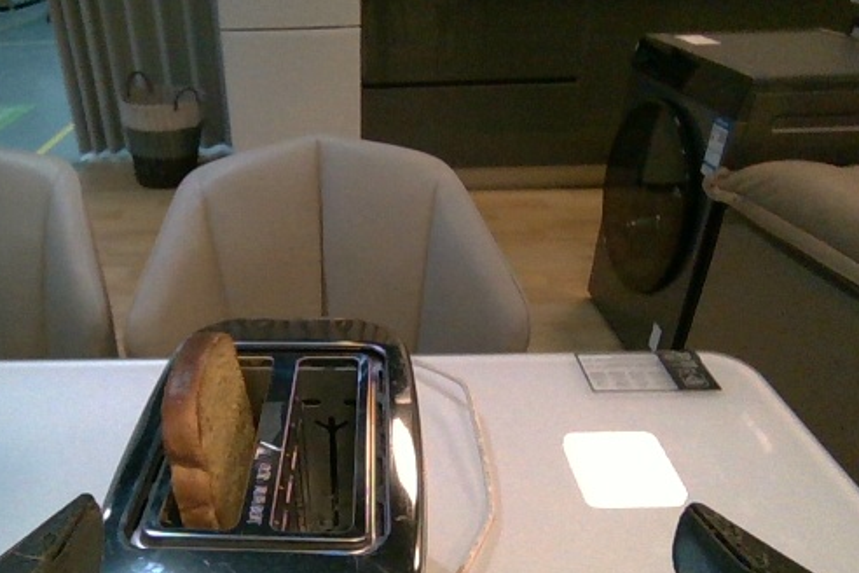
Question: Give the straight-line distance between the bread and the tool tip. (in inches)
Answer: Around 10.1 in to the bread.

